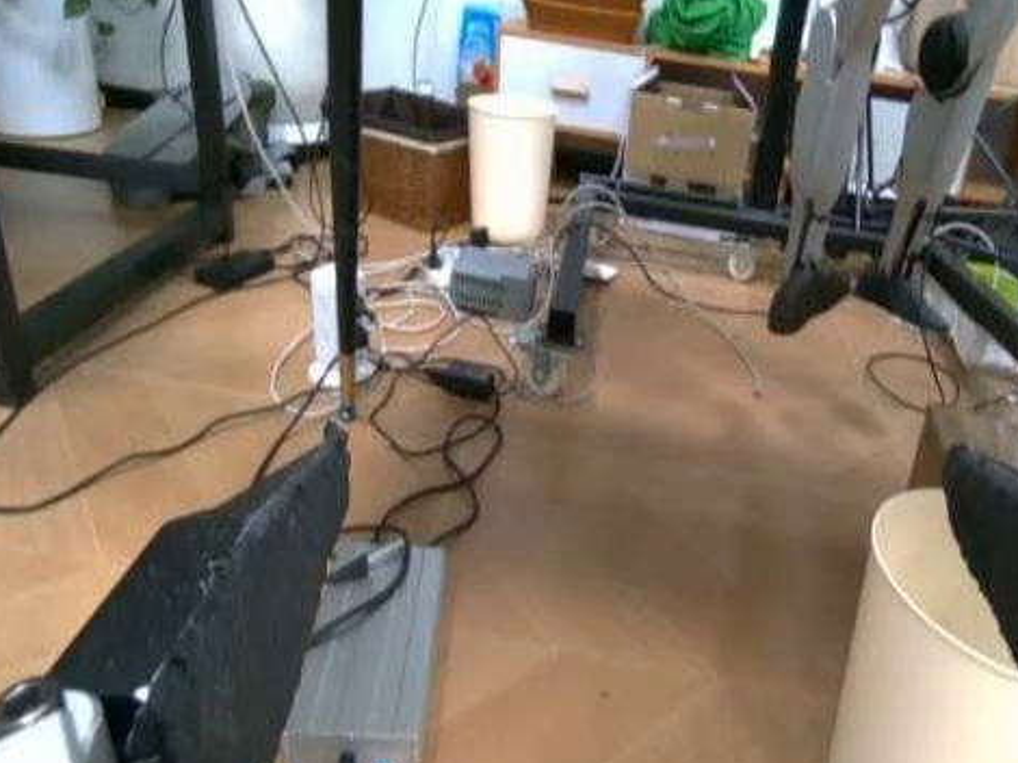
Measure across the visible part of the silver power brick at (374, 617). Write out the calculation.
True size ≈ 23.1 cm
Edges: (352, 752), (387, 543)
Apparent size = √((387 − 352)² + (752 − 543)²) = 212 px
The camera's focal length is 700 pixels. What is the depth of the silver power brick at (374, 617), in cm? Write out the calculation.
Depth = focal length × true size / apparent size = 700 × 23.1 / 212 = 76.3 cm
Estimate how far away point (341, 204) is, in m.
1.042
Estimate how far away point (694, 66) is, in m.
2.170
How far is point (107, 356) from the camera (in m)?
1.294
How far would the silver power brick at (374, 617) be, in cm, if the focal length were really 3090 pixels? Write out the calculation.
Depth = focal length × true size / apparent size = 3090 × 23.1 / 212 = 336.7 cm
